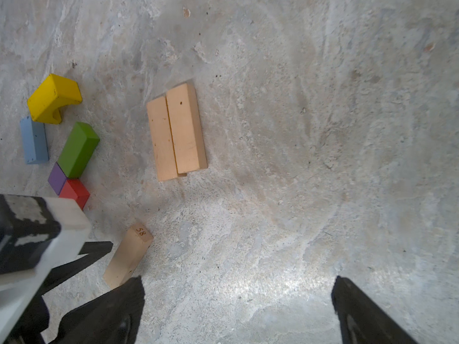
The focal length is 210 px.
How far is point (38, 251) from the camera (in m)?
0.12
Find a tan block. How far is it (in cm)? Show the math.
Pixel: (134, 245)
Endpoints: (110, 287), (145, 227)
Size in pixels = sqrt((145 - 110)^2 + (287 - 227)^2) = 69 px
True size: about 7.8 cm
Depth = focal length * true size / size in pixels = 210 * 7.8 / 69 = 23.7 cm
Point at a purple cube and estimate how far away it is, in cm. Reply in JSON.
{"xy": [58, 179], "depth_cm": 27.1}
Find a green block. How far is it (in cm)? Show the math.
Pixel: (83, 139)
Endpoints: (65, 174), (90, 126)
Size in pixels = sqrt((90 - 65)^2 + (174 - 126)^2) = 54 px
True size: about 6.4 cm
Depth = focal length * true size / size in pixels = 210 * 6.4 / 54 = 24.9 cm
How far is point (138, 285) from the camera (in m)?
0.09
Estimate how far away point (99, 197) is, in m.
0.27
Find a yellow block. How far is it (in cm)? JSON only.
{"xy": [58, 93], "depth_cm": 24.8}
